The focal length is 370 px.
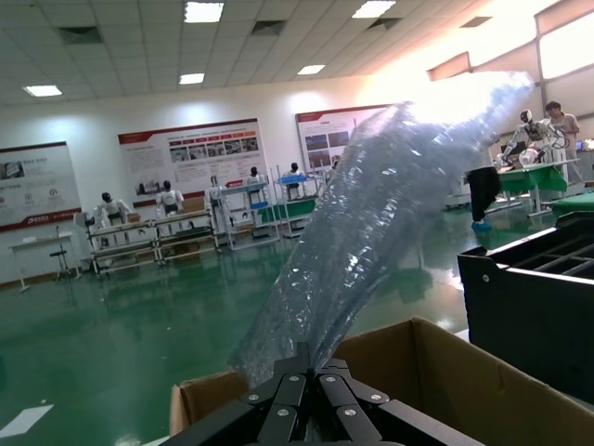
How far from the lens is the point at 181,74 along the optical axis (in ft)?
21.50

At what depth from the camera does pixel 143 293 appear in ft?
14.46

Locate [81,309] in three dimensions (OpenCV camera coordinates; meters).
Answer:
(-2.423, 1.004, 4.101)

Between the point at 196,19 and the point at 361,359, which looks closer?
the point at 361,359

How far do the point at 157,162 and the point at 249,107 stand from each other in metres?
2.19

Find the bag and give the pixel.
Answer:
(371, 233)

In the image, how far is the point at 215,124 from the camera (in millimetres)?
7430

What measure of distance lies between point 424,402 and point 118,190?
734.4cm

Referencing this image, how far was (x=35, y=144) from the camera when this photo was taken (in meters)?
6.44

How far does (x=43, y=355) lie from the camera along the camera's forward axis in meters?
2.89

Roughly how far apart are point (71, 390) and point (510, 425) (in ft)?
8.65

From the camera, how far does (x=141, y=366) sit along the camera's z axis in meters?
2.39

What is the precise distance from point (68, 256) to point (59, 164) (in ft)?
5.45

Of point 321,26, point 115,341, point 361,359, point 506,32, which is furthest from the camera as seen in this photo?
point 506,32

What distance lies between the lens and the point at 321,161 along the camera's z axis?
7.79m

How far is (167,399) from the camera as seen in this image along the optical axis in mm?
1938

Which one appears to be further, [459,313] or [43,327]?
[43,327]

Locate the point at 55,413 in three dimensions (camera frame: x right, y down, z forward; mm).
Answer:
(-1314, 1051, 1978)
